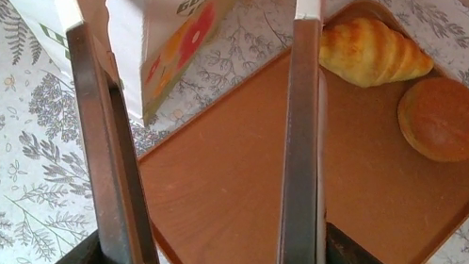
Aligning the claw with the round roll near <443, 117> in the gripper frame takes 24.7 cm to the right and 9.9 cm down.
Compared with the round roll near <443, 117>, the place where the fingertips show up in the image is lower.
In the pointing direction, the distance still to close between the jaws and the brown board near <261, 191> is 23.9 cm.
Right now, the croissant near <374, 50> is 35.7 cm from the gripper tips.
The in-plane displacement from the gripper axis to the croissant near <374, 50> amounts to 17.6 cm to the right and 3.8 cm down.
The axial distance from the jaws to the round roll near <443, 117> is 27.2 cm.
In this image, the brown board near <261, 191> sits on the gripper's right.
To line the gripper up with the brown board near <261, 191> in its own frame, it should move 5.5 cm to the right and 17.0 cm down.
